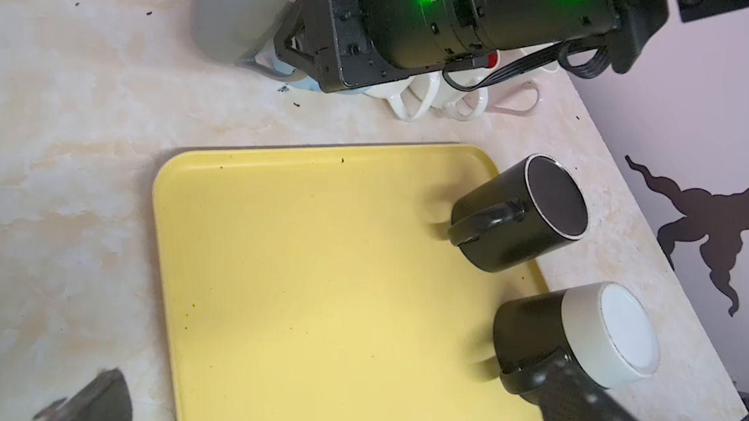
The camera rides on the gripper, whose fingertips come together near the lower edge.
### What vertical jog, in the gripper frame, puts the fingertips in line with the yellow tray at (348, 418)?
20.9 centimetres down.

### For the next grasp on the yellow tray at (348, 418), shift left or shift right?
Right.

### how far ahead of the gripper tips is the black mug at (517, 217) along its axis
24.8 centimetres.

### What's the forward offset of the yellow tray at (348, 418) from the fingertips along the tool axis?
13.3 centimetres.

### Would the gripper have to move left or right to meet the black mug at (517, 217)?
Right.

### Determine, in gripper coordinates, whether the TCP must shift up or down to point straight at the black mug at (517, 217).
Down.

